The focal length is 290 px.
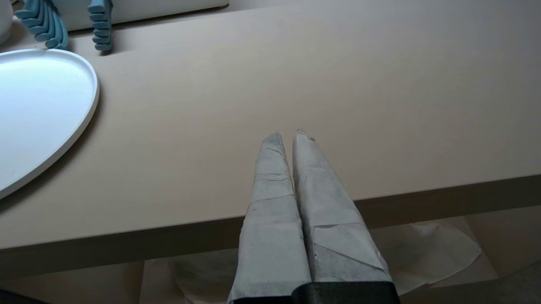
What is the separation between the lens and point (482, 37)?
1.081ft

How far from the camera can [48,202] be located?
233 millimetres

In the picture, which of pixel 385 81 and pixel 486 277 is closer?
pixel 385 81

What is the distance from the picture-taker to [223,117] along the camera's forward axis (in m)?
0.28

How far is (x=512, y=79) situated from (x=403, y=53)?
10.3 centimetres

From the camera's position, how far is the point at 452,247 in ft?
2.01

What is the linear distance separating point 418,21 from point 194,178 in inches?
12.98

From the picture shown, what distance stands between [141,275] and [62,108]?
48.6cm

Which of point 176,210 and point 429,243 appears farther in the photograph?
point 429,243

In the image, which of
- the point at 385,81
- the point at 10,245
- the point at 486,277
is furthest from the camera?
the point at 486,277

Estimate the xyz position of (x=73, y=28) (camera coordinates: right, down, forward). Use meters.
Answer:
(-0.273, -0.171, 0.401)

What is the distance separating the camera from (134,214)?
221 mm

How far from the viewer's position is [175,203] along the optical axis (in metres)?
0.22

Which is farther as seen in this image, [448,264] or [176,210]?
[448,264]

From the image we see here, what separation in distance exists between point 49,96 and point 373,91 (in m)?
0.35

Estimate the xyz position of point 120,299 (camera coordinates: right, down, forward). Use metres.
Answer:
(-0.296, 0.291, 0.562)

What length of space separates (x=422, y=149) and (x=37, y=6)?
17.51 inches

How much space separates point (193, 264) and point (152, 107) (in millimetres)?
414

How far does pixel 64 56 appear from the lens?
13.75 inches

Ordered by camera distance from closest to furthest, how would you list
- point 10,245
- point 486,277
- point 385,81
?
point 10,245
point 385,81
point 486,277

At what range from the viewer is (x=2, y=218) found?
0.739ft

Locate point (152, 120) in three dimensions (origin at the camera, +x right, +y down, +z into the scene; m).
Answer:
(-0.116, -0.030, 0.284)

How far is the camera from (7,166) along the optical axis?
0.836ft
